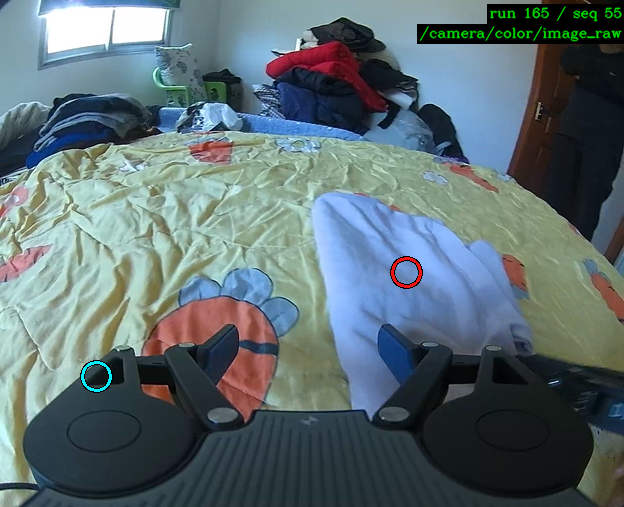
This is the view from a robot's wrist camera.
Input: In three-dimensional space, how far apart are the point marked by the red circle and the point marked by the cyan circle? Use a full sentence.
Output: The direct distance between the point marked by the red circle and the point marked by the cyan circle works out to 22.0 centimeters.
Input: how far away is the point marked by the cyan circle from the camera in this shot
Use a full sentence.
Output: Seen from the camera, the point marked by the cyan circle lies at a depth of 6.8 centimeters.
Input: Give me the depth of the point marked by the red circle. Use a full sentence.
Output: Along the camera's viewing axis, the point marked by the red circle is 23.0 centimeters out.
